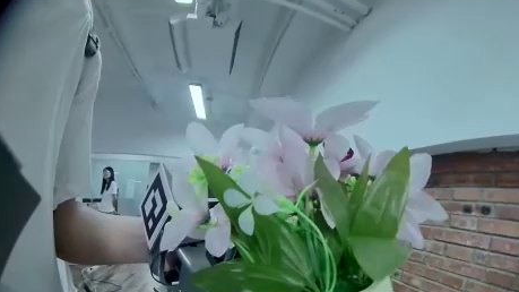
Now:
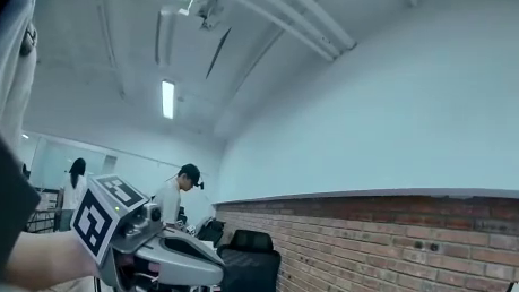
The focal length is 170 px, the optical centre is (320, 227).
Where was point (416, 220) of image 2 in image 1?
[463, 180]
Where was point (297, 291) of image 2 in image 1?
hidden
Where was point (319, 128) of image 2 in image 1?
[347, 99]
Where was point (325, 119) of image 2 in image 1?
[352, 88]
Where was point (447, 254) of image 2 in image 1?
[500, 217]
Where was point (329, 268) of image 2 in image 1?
hidden
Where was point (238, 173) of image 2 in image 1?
hidden
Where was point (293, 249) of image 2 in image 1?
hidden
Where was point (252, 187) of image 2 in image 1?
hidden
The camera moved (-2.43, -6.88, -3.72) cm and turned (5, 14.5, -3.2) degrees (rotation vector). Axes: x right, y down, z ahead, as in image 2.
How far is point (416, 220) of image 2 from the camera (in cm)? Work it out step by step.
Same point in image 1: (463, 180)
Lens distortion: too large to triangulate
Depth by eye ~ 70.8 cm
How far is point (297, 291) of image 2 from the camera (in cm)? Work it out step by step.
Same point in image 1: hidden, so can't triangulate
Depth by eye ~ 121.2 cm
